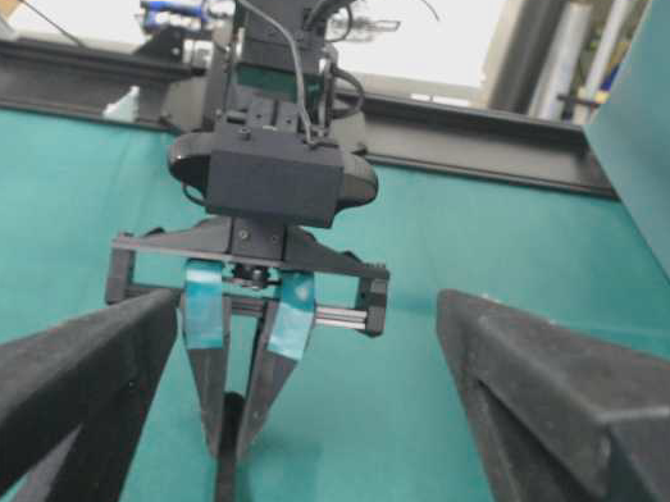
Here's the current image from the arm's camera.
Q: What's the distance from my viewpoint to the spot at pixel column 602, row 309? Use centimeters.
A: Approx. 69.9 cm
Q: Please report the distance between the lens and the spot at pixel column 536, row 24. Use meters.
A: Approx. 2.803 m
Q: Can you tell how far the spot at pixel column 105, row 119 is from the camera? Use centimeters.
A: Approx. 85.5 cm
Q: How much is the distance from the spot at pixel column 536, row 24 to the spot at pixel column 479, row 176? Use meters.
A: Approx. 2.095 m
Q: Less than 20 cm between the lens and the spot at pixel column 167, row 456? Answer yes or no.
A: No
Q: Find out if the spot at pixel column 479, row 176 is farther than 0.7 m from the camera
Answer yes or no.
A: Yes
